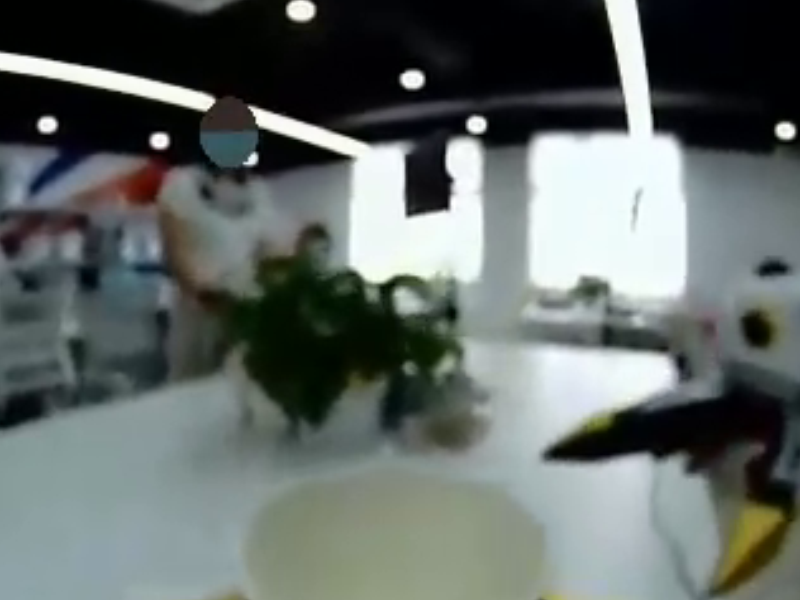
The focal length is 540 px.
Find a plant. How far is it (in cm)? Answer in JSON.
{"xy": [315, 332], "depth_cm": 75.2}
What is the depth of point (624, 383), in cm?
131.2
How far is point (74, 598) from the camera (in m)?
0.411
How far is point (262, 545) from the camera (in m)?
0.111
